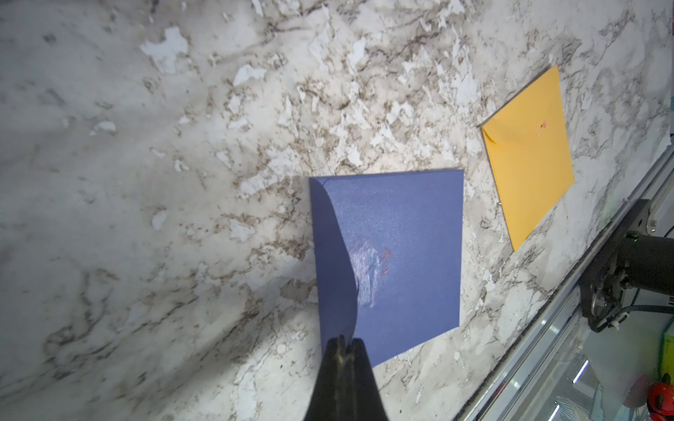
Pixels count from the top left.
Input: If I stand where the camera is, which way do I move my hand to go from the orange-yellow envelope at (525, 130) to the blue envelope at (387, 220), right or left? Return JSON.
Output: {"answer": "left"}
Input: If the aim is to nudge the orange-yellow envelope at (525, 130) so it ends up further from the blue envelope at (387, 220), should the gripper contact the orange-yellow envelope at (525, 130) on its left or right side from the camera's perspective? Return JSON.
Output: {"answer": "left"}
